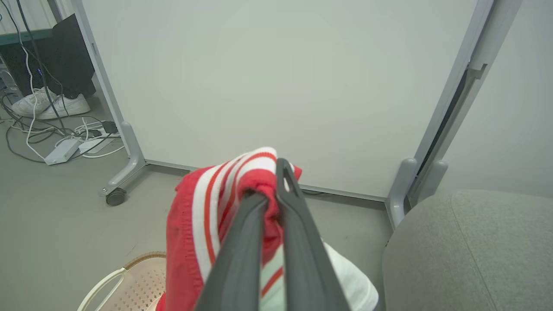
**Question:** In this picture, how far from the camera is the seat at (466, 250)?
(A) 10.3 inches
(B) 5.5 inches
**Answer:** (A) 10.3 inches

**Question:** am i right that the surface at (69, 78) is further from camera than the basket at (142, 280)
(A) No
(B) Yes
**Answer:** (B) Yes

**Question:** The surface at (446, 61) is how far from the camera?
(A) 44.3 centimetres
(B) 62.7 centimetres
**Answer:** (A) 44.3 centimetres

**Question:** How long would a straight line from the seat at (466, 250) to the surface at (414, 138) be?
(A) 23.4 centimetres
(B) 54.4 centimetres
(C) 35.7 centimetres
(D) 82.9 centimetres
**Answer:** (C) 35.7 centimetres

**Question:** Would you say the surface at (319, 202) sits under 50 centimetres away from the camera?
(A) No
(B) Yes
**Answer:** (A) No

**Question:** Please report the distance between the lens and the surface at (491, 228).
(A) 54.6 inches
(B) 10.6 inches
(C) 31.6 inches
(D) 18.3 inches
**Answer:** (B) 10.6 inches

